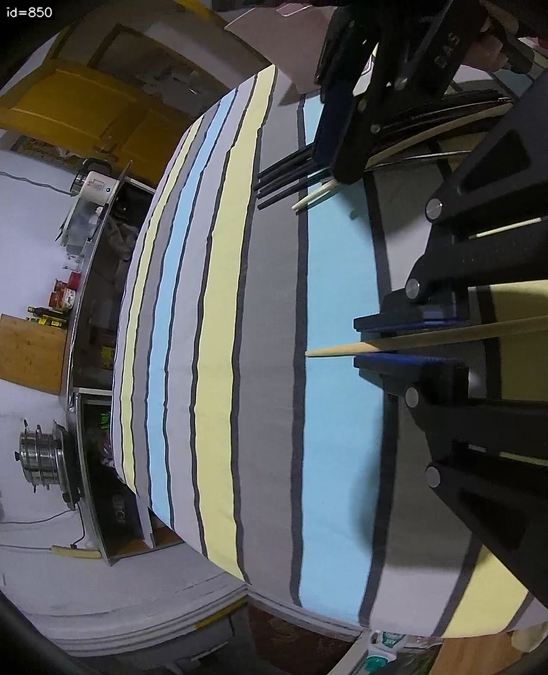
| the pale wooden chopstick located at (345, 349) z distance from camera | 133 mm. |
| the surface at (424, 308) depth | 77 mm. |
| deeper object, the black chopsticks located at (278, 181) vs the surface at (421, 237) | The black chopsticks located at (278, 181). |
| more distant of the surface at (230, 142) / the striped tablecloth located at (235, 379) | The surface at (230, 142). |
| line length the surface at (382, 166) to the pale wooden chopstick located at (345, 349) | 123 mm. |
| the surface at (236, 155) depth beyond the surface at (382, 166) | 104 mm. |
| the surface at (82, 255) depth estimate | 1022 mm. |
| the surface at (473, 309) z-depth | 99 mm. |
